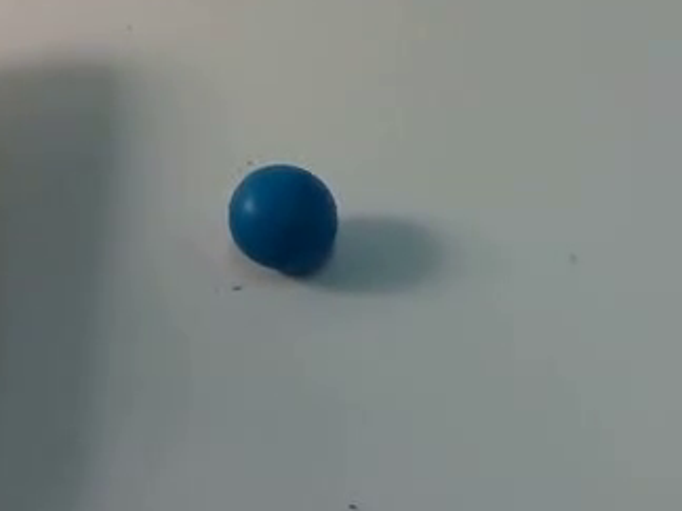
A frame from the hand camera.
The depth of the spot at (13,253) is 559 mm.
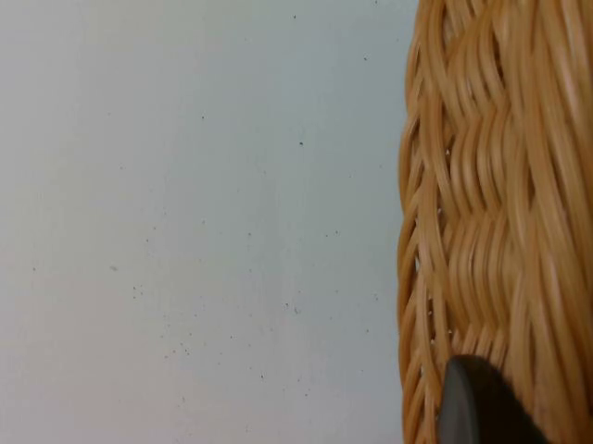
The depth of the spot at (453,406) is 111 mm.
